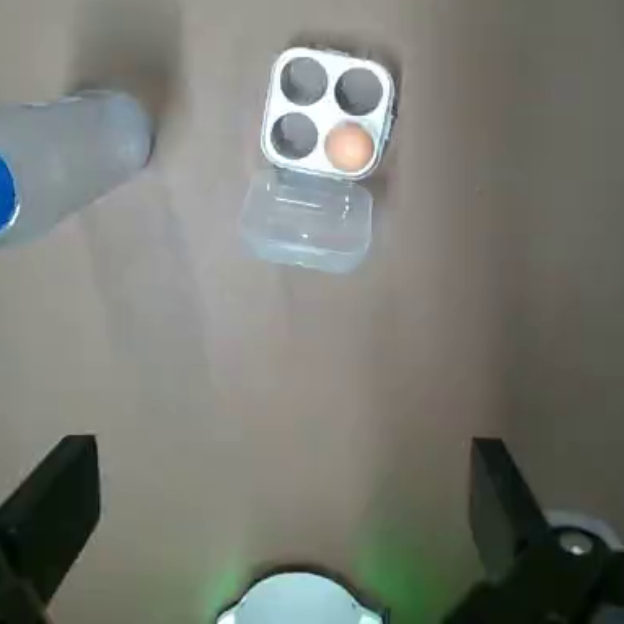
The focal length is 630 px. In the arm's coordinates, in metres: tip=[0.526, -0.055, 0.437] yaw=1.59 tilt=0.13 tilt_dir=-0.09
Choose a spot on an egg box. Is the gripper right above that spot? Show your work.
Egg box: at (328, 116)
Spot straight below the gripper: (327, 178)
Offset right in the image ≈ 0.001 m
Offset up in the image ≈ 0.054 m
Image right, in the arm's axes = (cos(yaw), sin(yaw)) = (cos(1.59), sin(1.59)) = (-0.019, 1.000)
Image up, in the arm's axes = (-sin(yaw), cos(yaw)) = (-1.000, -0.019)
Move = offset right · image right + offset up · image up = 0.001 · (-0.019, 1.000) + 0.054 · (-1.000, -0.019) = (-0.054, 0.000) m
Goal = tip + move = (0.526, -0.055) + (-0.054, 0.000) = (0.472, -0.055) m
Length of the move = √((-0.054)² + 0.000²) = 0.054 m
Lined up (within 0.02 m)? 0.054 ≥ 0.02, so no
